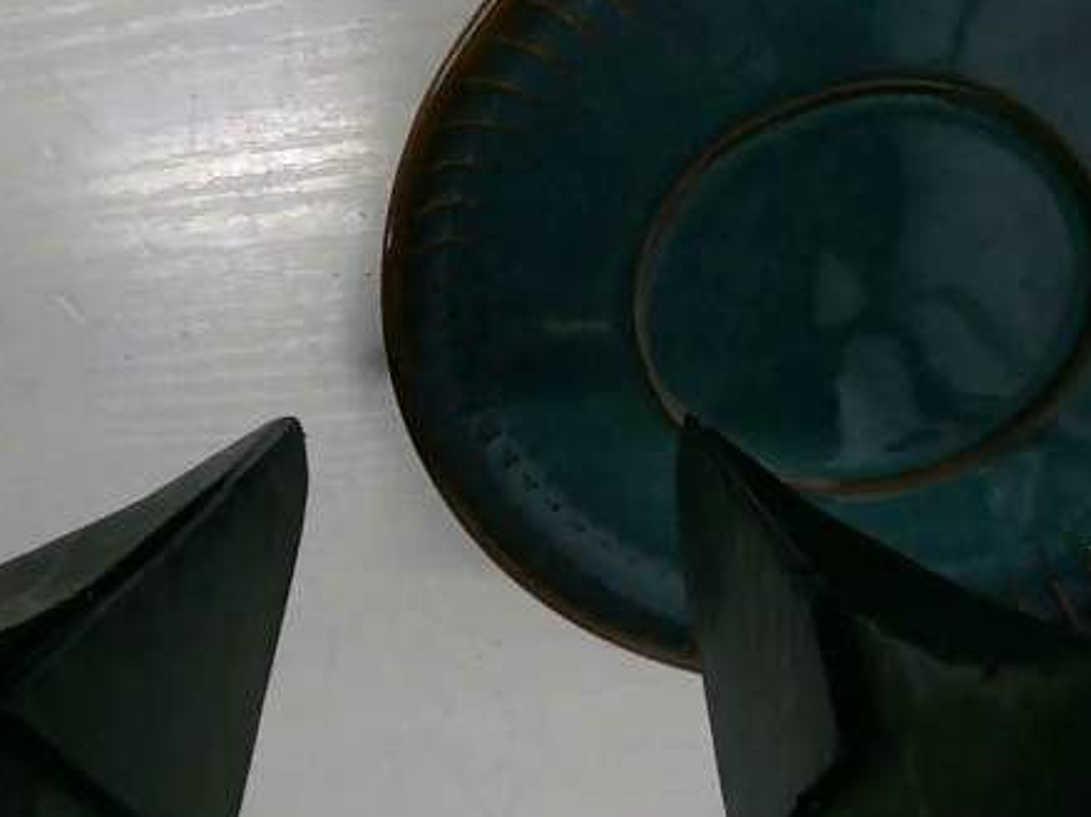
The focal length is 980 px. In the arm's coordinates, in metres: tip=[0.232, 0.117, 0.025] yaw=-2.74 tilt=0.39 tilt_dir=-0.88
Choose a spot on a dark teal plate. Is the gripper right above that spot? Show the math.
Dark teal plate: pixel (858, 145)
Going straight down, the gripper lands at: (493, 422)
Error right in the picture ≈ 0.050 m
Error up in the picture ≈ 0.046 m
Picture right, in the arm's axes = (cos(yaw), sin(yaw)) = (cos(-2.74), sin(-2.74)) = (-0.920, -0.391)
Picture up, in the arm's axes = (-sin(yaw), cos(yaw)) = (0.391, -0.920)
Move = error right × picture right + error up × picture up = 0.050 × (-0.920, -0.391) + 0.046 × (0.391, -0.920) = (-0.028, -0.062) m
New position = tip + move = (0.232, 0.117) + (-0.028, -0.062) = (0.204, 0.055) m
Length of the move = √((-0.028)² + (-0.062)²) = 0.068 m
Lined up (within 0.02 m)? 0.068 ≥ 0.02, so no
